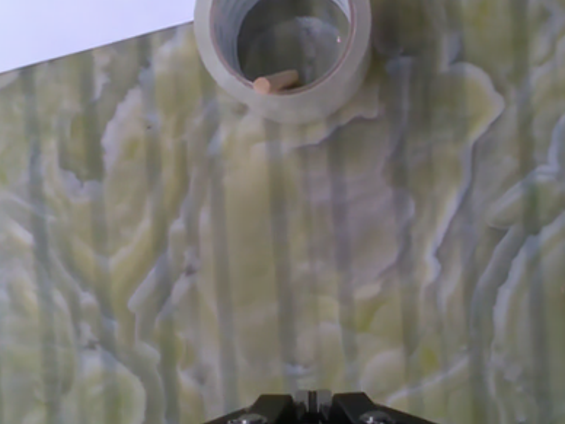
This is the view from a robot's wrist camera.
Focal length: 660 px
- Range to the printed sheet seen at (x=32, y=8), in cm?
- 44.7 centimetres
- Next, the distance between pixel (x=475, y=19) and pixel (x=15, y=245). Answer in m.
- 0.334 metres
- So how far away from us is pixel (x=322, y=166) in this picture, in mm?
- 424 millimetres
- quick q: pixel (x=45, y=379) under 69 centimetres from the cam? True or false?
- true
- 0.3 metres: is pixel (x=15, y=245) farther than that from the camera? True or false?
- true
